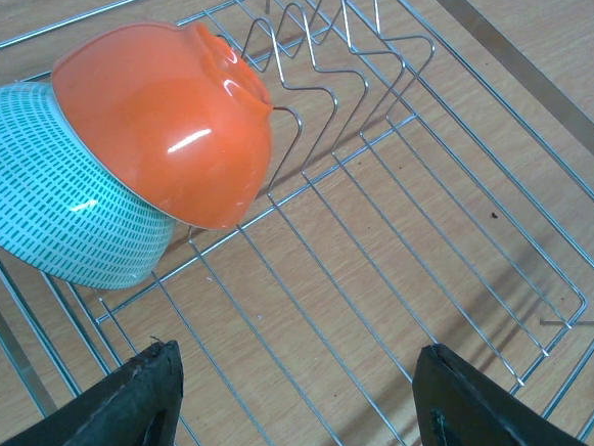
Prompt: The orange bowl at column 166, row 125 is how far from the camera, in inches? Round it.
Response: Approximately 7 inches.

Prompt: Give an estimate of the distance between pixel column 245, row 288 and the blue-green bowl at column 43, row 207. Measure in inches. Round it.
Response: approx 6 inches

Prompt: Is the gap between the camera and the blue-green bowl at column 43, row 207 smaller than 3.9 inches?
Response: no

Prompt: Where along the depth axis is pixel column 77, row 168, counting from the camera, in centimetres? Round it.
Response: That's 16 centimetres.

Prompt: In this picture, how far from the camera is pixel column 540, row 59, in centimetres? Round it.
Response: I'd estimate 43 centimetres.

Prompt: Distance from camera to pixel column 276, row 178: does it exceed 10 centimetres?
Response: yes

